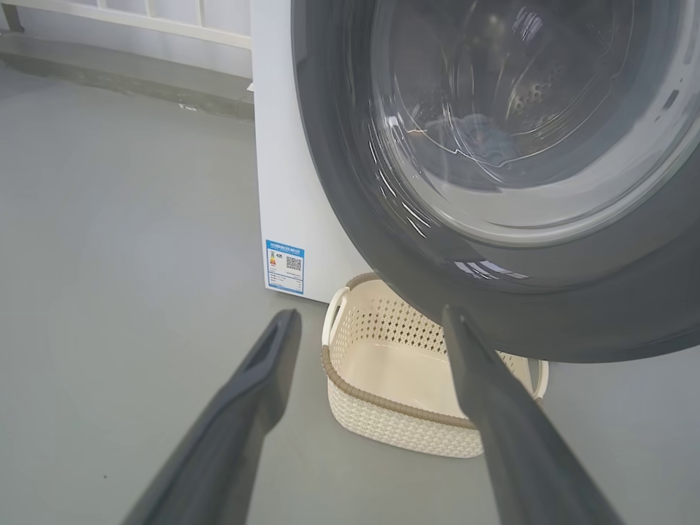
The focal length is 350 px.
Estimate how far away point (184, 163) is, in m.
0.86
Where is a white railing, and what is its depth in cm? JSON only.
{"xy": [146, 20], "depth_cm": 101.1}
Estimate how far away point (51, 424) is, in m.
0.41
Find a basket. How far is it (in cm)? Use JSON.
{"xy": [383, 352], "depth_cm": 57.9}
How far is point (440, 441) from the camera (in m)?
0.41
